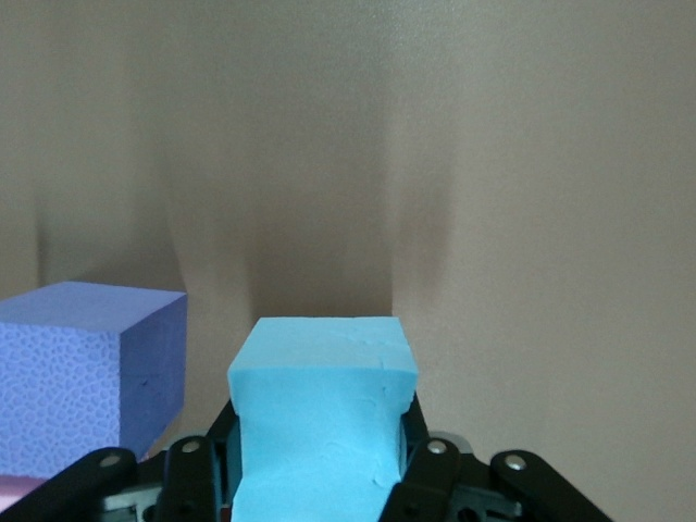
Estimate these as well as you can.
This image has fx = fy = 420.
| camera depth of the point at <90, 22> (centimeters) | 18.4 |
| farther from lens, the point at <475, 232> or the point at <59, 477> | point at <475, 232> |
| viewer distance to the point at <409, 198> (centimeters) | 19.4 |
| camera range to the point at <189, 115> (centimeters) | 18.9 |
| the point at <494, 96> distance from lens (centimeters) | 18.6 |
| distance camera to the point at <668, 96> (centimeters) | 18.5 |
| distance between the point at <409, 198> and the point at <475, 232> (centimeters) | 3.5 |
